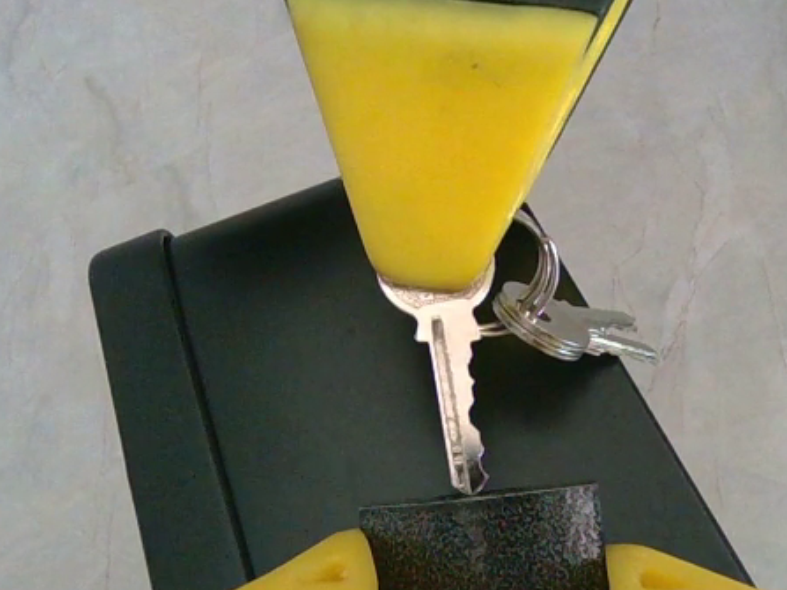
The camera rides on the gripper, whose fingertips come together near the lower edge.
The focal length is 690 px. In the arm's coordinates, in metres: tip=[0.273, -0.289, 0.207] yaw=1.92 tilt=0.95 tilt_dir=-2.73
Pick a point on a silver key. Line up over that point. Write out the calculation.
Silver key: at (569, 330)
Going straight down, the gripper lands at: (501, 584)
Error right in the image ≈ 0.011 m
Error up in the image ≈ 0.036 m
Image right, in the arm's axes = (cos(yaw), sin(yaw)) = (cos(1.92), sin(1.92)) = (-0.342, 0.940)
Image up, in the arm's axes = (-sin(yaw), cos(yaw)) = (-0.940, -0.342)
Move = error right × image right + error up × image up = 0.011 × (-0.342, 0.940) + 0.036 × (-0.940, -0.342) = (-0.038, -0.002) m
Target = tip + move = (0.273, -0.289) + (-0.038, -0.002) = (0.235, -0.291) m
Length of the move = √((-0.038)² + (-0.002)²) = 0.038 m
Lined up to begin with (within 0.02 m)? 0.038 ≥ 0.02, so no
